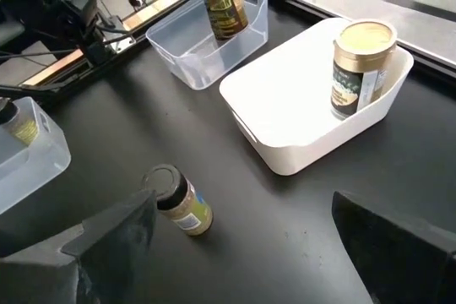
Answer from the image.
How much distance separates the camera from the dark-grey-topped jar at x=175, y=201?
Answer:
approximately 27.0 cm
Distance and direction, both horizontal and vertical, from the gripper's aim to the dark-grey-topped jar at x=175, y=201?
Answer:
left: 5.6 cm, then down: 8.3 cm
